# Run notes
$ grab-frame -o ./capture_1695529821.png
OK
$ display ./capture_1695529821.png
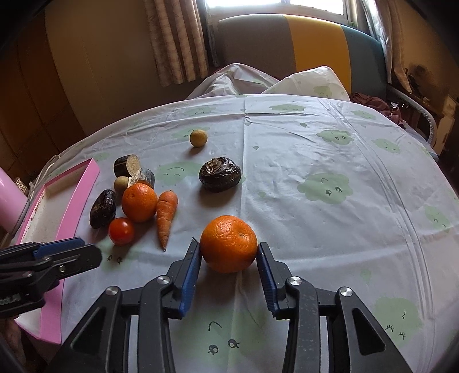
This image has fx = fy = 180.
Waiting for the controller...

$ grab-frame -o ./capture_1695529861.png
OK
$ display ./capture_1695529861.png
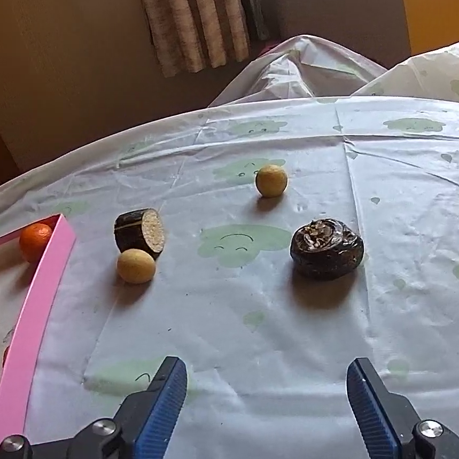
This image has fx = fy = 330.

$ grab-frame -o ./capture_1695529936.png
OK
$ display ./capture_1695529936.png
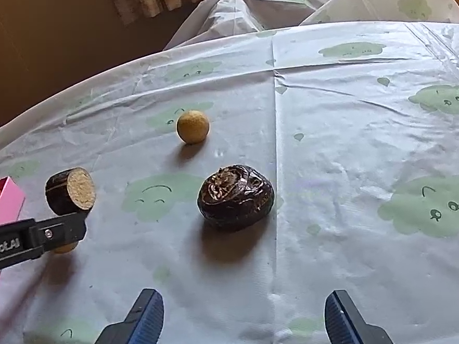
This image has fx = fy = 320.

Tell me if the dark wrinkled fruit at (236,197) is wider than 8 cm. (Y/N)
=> N.
